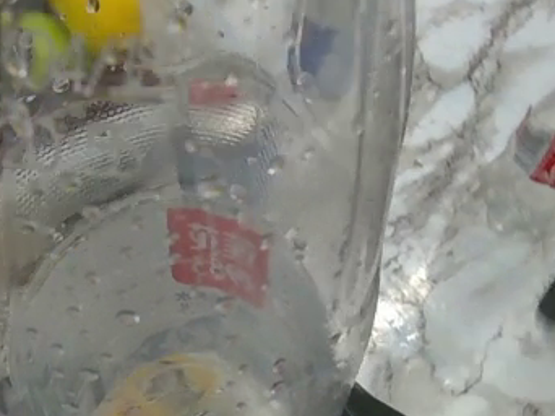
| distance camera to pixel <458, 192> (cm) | 45.0 |
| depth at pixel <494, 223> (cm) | 43.9 |
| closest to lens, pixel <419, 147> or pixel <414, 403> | pixel <414, 403> |
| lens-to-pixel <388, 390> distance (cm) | 37.3 |
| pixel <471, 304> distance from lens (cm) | 40.7 |
